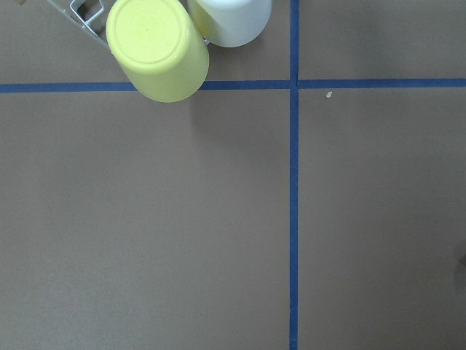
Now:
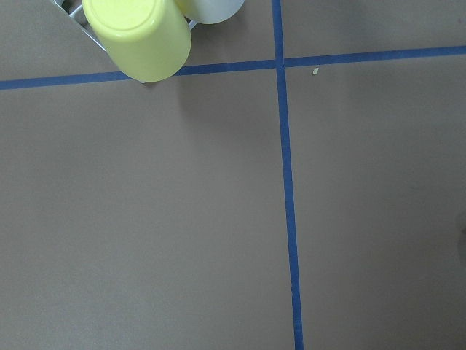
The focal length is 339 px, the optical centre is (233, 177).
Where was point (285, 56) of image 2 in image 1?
[300, 78]
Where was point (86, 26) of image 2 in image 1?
[101, 34]
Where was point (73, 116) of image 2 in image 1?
[84, 124]
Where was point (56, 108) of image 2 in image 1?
[67, 115]
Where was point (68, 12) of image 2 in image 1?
[84, 20]
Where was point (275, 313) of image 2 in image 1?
[272, 327]
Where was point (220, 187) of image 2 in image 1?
[226, 203]
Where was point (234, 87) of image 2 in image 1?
[246, 105]
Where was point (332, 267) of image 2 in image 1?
[330, 287]
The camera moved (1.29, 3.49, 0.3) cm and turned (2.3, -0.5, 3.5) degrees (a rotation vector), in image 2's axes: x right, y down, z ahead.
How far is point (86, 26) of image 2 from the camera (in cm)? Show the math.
Match in image 1: (101, 34)
Lens distortion: small
Corrected for the turn = (101, 34) rotated by (-2.3, 0.5, -3.5) degrees = (98, 58)
Disparity in y = 58 - 26 = 32 px
Pixels from centre = 58 - 177 = -119 px
Depth = (focal length * move down - pixels from centre * move ahead) / disparity = (339 * 3.49 - (-119) * 0.3) / 32 = (1183.11 - (-35.7)) / 32 = 1218.81 / 32 = 38.1 cm
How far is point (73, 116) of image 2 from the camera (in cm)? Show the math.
Match in image 1: (84, 124)
Lens distortion: small
Corrected for the turn = (84, 124) rotated by (-2.3, 0.5, -3.5) degrees = (86, 147)
Disparity in y = 147 - 116 = 31 px
Pixels from centre = 147 - 177 = -30 px
Depth = (focal length * move down - pixels from centre * move ahead) / disparity = (339 * 3.49 - (-30) * 0.3) / 31 = (1183.11 - (-9)) / 31 = 1192.11 / 31 = 38.5 cm
